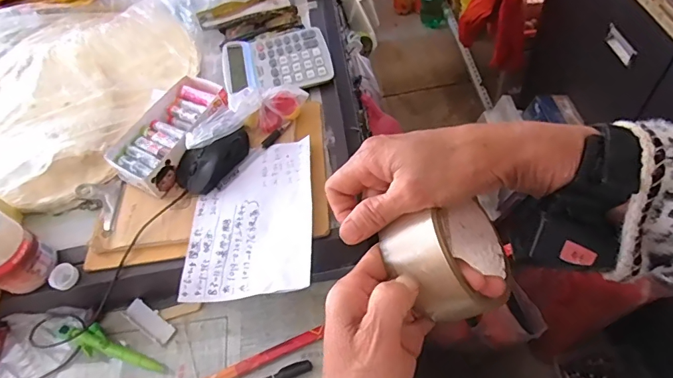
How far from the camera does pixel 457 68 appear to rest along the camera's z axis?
5.821 ft

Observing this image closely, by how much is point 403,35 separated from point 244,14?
136.5 cm

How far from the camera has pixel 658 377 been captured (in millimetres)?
1043

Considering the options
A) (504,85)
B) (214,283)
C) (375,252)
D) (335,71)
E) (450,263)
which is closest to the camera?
(450,263)

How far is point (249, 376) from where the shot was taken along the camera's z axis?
0.513 metres

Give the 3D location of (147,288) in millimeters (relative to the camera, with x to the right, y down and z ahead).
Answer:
(-247, 130, 577)

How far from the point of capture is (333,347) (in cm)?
24.6

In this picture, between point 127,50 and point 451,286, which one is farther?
point 127,50

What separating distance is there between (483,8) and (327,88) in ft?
2.308

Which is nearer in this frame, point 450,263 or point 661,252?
point 450,263

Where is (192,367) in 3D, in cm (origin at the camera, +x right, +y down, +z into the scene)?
(-17.5, 21.7, 53.7)

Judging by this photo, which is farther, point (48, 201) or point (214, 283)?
point (48, 201)

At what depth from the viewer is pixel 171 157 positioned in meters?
0.565

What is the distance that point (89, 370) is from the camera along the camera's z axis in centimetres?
54.6

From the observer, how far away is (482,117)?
1.270m

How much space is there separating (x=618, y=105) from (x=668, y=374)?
641 mm

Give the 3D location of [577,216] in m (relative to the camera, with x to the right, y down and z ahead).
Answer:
(0.149, 0.017, 0.273)

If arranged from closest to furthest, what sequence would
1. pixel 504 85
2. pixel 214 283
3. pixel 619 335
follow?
pixel 214 283 < pixel 619 335 < pixel 504 85

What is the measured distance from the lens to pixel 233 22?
737mm

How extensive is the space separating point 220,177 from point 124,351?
243 millimetres

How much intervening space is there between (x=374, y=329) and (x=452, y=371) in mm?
1026

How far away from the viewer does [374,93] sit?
1080 millimetres

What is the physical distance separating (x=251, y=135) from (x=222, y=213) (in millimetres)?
123
